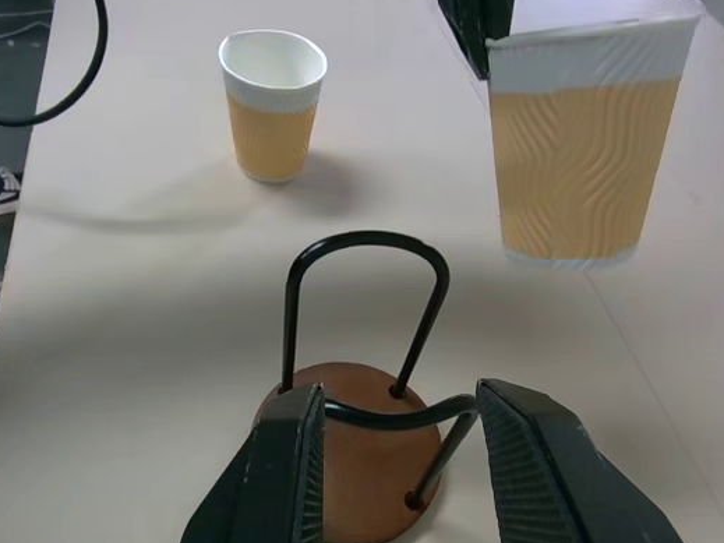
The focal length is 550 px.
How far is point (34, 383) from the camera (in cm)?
29.3
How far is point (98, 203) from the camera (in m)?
0.373
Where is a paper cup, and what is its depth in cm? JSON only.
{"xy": [272, 69], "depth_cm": 39.3}
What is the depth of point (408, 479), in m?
0.276
